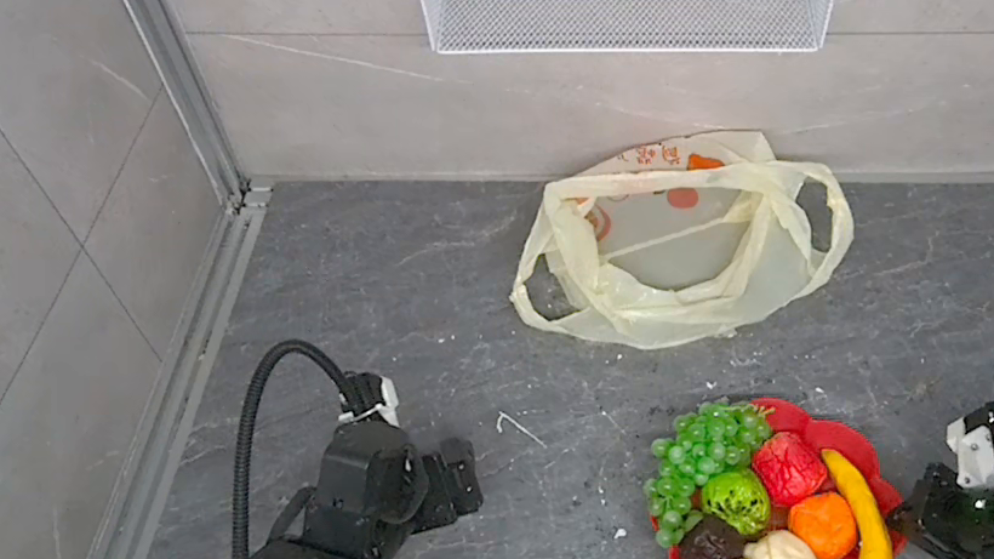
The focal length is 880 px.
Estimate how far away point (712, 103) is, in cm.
117.0
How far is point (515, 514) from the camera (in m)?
0.925
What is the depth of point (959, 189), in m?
1.230
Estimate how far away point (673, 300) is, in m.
1.036
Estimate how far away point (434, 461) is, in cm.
76.0
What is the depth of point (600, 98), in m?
1.173
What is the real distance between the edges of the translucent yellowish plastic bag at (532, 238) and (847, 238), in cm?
37.7
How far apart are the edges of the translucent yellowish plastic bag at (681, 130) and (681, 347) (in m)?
0.301
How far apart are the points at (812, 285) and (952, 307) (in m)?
0.183
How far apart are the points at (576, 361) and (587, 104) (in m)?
0.349
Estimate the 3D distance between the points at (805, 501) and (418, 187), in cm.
67.0
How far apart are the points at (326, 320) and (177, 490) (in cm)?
24.7
